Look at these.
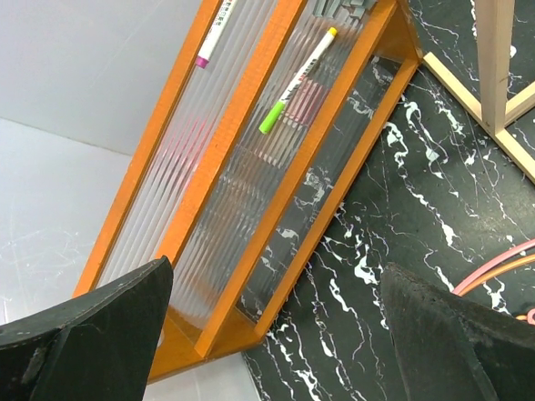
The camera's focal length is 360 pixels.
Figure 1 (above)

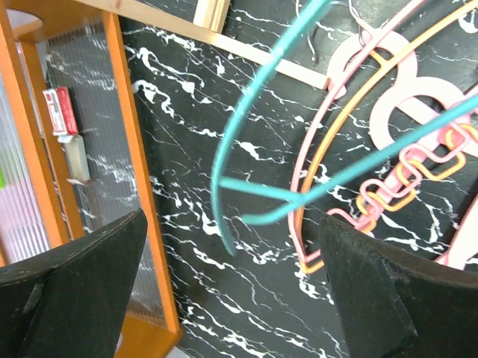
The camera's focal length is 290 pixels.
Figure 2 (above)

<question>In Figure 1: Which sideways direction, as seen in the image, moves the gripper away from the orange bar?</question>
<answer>right</answer>
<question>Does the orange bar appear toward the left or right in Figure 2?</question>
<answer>left</answer>
